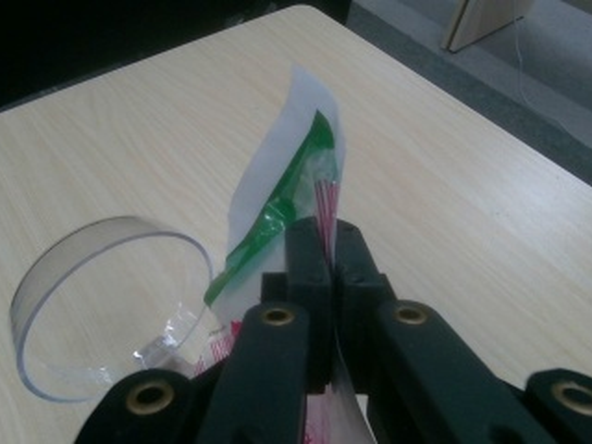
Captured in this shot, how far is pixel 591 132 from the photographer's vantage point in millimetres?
1412

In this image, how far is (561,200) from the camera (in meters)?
0.41

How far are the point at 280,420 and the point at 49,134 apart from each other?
448mm

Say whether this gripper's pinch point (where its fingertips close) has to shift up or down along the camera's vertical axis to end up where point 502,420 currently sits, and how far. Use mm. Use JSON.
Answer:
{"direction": "down", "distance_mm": 17}

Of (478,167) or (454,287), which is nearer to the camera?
(454,287)

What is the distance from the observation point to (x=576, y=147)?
136.6 centimetres

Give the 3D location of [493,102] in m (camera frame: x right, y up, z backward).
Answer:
(0.704, 0.428, -1.462)

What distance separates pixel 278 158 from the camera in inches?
5.45

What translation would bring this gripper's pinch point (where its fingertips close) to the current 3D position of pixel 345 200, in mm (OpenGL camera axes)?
(42, 27, -272)

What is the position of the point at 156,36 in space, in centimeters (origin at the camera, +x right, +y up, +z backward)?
(-25.0, 33.2, -70.5)

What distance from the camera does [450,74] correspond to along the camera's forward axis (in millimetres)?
1540

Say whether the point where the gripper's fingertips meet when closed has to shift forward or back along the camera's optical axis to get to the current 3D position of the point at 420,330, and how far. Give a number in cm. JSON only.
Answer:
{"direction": "back", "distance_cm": 4.6}

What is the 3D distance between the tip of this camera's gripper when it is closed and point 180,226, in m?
0.26

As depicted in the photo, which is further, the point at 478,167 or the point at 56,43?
the point at 56,43

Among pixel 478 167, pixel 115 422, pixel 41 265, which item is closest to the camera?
pixel 115 422

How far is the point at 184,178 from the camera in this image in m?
0.38

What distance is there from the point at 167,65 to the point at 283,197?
41.7cm

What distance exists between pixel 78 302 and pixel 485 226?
0.36 metres

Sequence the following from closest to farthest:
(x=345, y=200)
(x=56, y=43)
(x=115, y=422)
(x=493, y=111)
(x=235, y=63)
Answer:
(x=115, y=422)
(x=345, y=200)
(x=235, y=63)
(x=56, y=43)
(x=493, y=111)

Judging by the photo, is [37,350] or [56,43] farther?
[56,43]

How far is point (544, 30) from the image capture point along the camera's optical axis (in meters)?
1.77

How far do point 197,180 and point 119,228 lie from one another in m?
0.25

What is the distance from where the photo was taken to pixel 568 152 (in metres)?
1.35

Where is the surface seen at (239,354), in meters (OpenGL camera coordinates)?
(-0.009, -0.020, -0.061)

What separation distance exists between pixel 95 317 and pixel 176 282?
0.07 m

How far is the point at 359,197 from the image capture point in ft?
1.27

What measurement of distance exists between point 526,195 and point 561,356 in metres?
0.16
